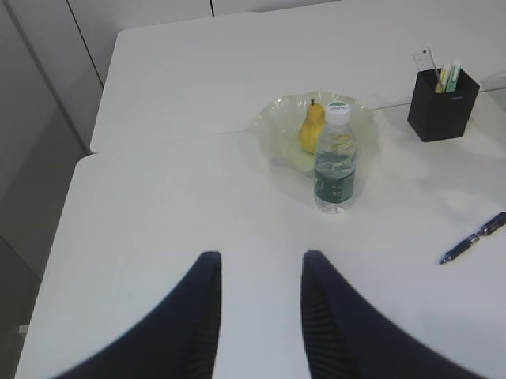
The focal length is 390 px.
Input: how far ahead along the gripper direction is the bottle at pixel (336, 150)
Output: Around 40.2 centimetres.
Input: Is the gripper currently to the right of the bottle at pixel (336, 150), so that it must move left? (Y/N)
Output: N.
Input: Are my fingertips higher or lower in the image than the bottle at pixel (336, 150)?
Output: Lower.
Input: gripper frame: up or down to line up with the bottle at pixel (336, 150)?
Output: Down.
